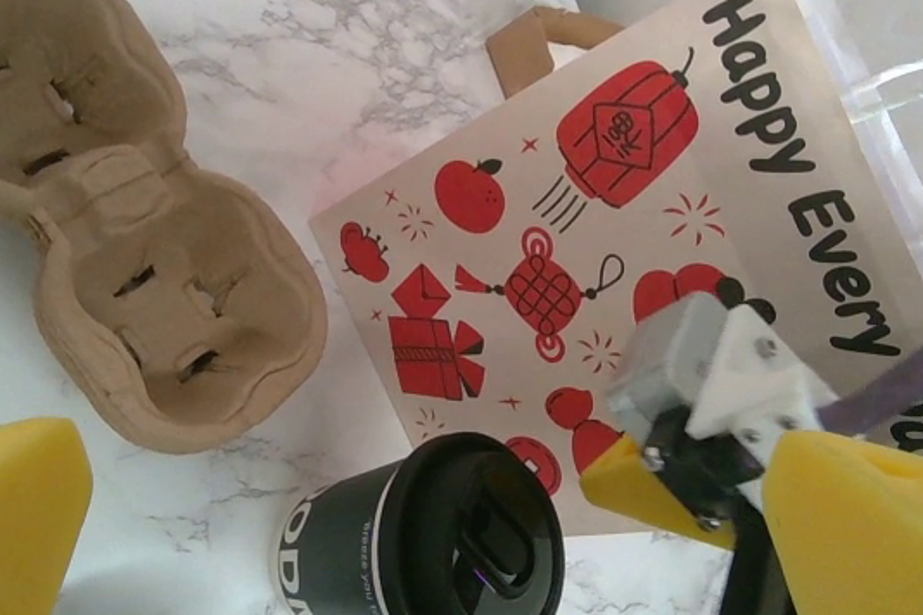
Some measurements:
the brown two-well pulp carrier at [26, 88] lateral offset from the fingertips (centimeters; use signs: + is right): -17.7
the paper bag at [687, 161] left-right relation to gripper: right
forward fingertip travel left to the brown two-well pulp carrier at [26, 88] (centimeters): 21.8
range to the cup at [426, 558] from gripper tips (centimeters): 16.4
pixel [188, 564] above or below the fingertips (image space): below
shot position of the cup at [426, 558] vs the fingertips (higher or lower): lower
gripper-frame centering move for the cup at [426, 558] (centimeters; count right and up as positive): [-0.1, -14.0]
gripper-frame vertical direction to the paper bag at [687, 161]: down
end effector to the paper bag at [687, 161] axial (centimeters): 17.5
